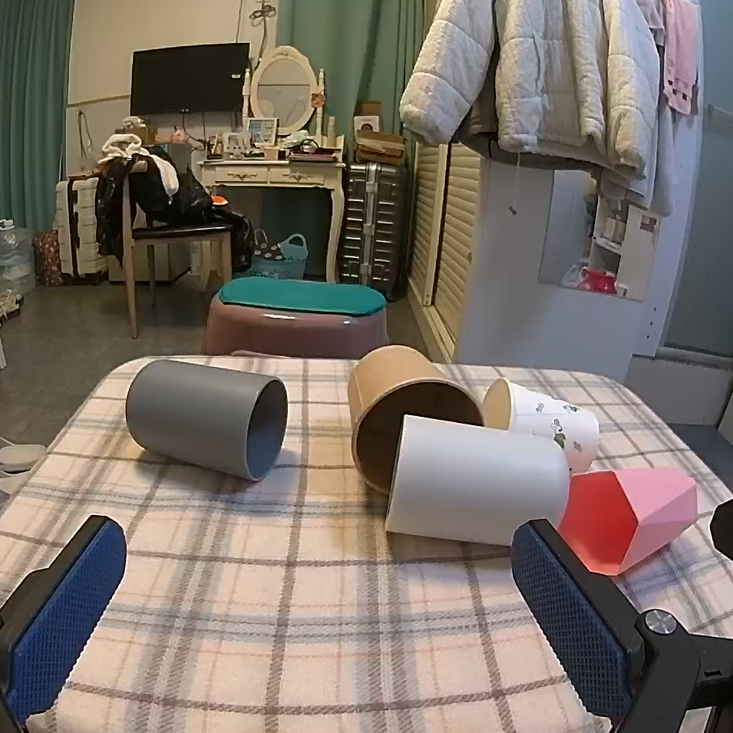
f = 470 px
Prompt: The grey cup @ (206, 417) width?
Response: approx. 2.7 inches

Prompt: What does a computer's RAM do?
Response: It temporarily holds the data and programs the computer is currently using.

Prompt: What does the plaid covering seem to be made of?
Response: It seems to be made of soft woven fabric.

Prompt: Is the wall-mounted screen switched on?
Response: No, the screen is dark.

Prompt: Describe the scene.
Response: Several cups and cylindrical containers lie on their sides on a surface covered with plaid cloth, with two blue-padded gripper fingers in front. Behind them is a lived-in room with a dressing table, a chair piled with clothes, suitcases and a wall-mounted screen. Clothes hang on the right.

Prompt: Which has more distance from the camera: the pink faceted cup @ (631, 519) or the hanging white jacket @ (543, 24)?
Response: the hanging white jacket

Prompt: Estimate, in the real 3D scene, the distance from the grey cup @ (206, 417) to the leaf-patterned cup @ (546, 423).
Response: approx. 9.1 inches

